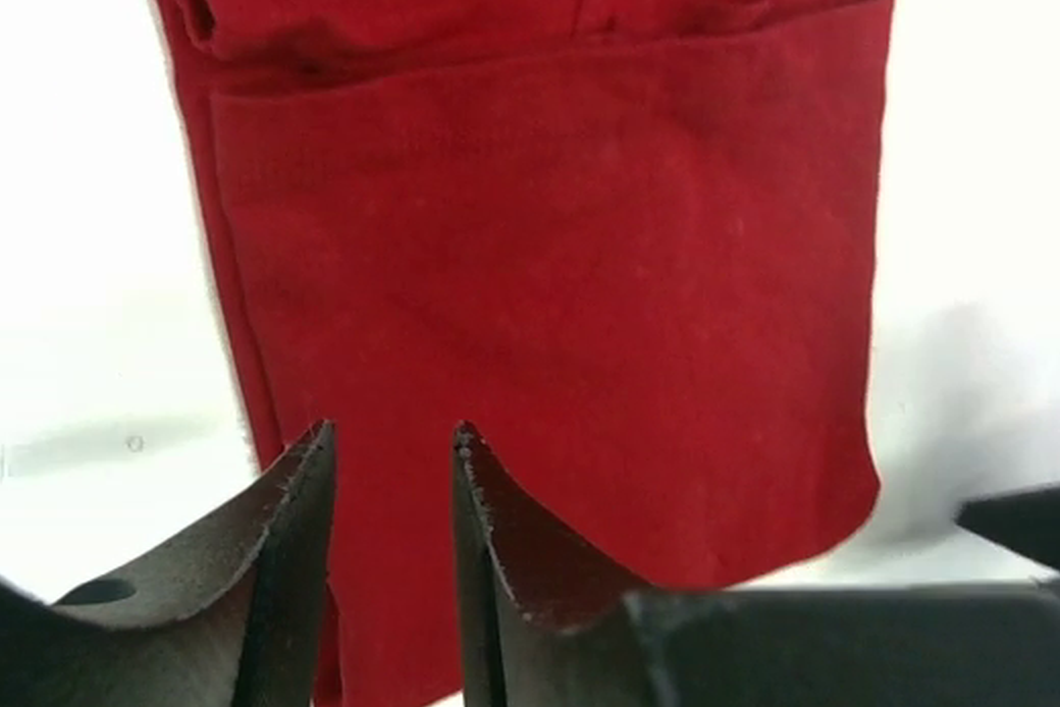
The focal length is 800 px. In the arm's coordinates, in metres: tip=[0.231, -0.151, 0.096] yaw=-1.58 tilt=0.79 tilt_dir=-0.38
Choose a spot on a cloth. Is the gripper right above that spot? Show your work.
Cloth: at (531, 113)
Where the gripper would land: (288, 378)
Error right in the image: about 0.067 m
Error up in the image: about 0.074 m
Image right, in the arm's axes = (cos(yaw), sin(yaw)) = (cos(-1.58), sin(-1.58)) = (-0.009, -1.000)
Image up, in the arm's axes = (-sin(yaw), cos(yaw)) = (1.000, -0.009)
Move = error right * image right + error up * image up = 0.067 * (-0.009, -1.000) + 0.074 * (1.000, -0.009) = (0.073, -0.068) m
Goal = tip + move = (0.231, -0.151) + (0.073, -0.068) = (0.304, -0.219) m
Length of the move = sqrt(0.073^2 + (-0.068)^2) = 0.100 m
Lined up (within 0.02 m)? 0.100 >= 0.02, so no
